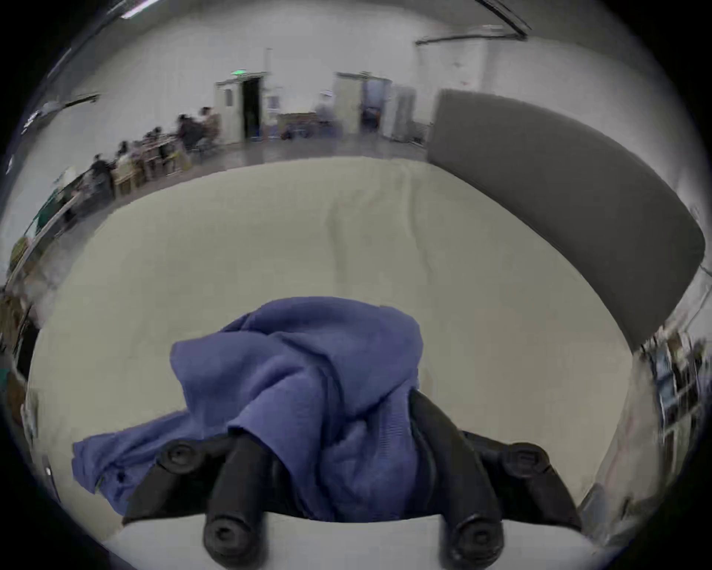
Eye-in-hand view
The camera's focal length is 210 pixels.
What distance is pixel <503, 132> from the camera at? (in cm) around 55.8 centimeters
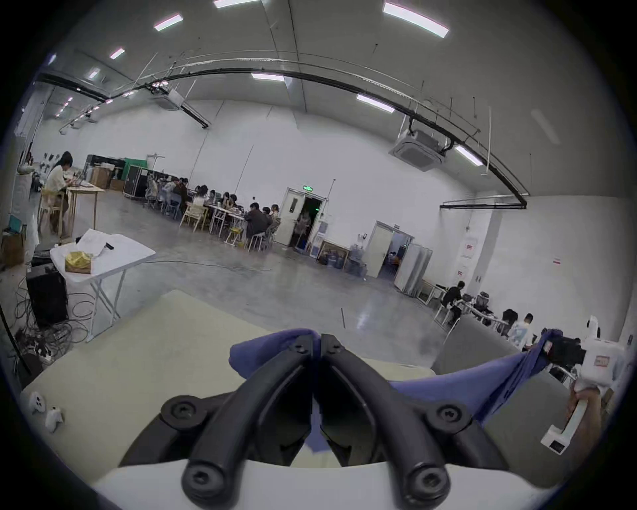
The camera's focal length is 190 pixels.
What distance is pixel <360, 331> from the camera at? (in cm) around 260.5 centimeters
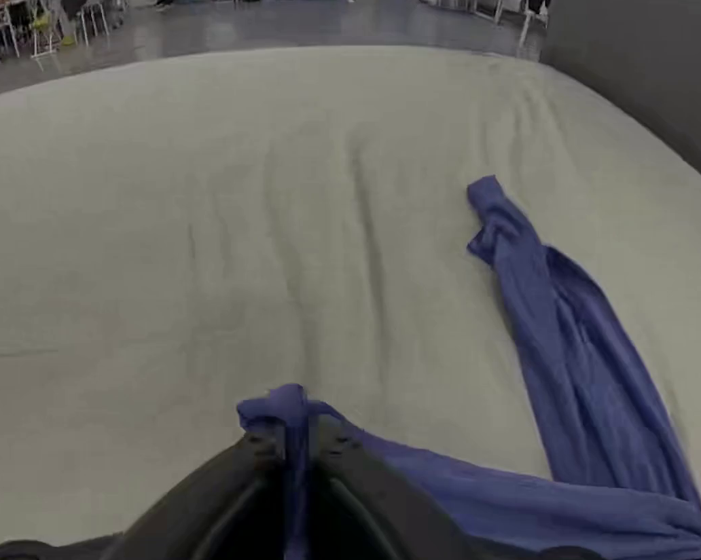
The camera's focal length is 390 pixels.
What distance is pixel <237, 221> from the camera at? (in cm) around 39.6 centimeters
